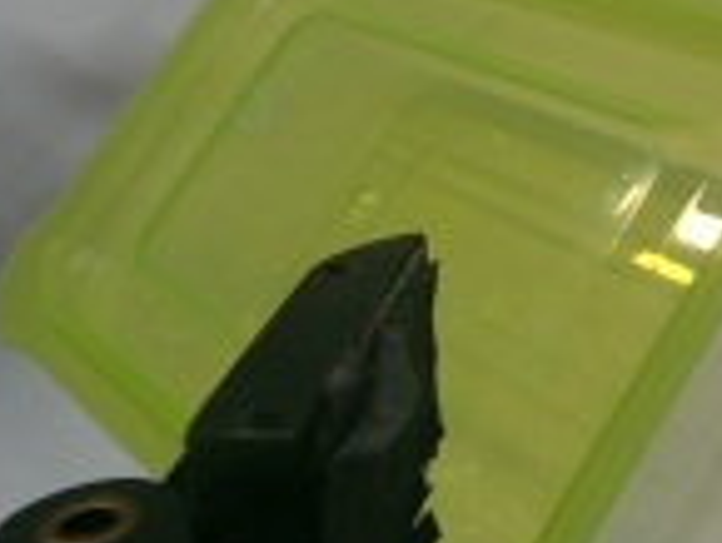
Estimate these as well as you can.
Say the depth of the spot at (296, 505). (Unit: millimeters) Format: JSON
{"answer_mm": 77}
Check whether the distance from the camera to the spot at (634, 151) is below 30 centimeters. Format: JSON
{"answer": true}
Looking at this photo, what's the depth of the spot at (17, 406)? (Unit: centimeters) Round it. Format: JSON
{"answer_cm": 31}
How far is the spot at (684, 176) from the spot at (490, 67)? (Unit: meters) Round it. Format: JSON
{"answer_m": 0.06}
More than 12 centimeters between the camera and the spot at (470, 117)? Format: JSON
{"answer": true}
